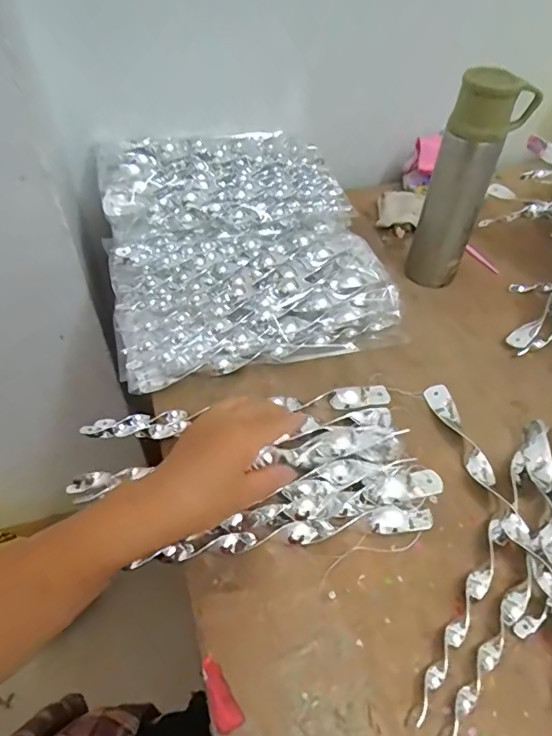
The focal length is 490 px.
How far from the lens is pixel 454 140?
54.1cm

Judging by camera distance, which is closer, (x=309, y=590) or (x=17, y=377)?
(x=309, y=590)

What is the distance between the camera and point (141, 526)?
0.312 meters

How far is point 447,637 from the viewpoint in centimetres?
36.8

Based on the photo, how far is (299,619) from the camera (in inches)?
14.79

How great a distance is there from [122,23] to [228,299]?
22.41 inches

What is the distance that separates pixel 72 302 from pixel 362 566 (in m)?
0.502

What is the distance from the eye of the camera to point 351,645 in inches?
14.41

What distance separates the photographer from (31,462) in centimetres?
89.4

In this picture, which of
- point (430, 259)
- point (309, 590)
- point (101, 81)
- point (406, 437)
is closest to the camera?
point (309, 590)

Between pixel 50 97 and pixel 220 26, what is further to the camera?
pixel 220 26

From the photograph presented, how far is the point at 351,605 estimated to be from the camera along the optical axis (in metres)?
0.384

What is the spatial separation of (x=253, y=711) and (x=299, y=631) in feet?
0.196

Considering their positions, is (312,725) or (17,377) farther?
(17,377)

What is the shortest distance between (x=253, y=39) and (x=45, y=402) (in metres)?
0.819

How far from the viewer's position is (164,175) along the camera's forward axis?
61.3 centimetres

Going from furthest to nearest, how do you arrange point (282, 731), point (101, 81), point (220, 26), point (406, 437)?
1. point (220, 26)
2. point (101, 81)
3. point (406, 437)
4. point (282, 731)

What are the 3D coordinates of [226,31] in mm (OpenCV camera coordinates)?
(-95, -648, 948)

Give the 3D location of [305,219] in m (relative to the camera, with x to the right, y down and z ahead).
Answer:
(0.038, -0.192, 0.637)

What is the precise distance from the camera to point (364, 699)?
343 millimetres

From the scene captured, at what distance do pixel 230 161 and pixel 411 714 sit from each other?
2.028 ft

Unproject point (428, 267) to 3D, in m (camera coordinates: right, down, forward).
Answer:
(0.200, -0.131, 0.645)

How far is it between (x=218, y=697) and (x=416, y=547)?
192 mm
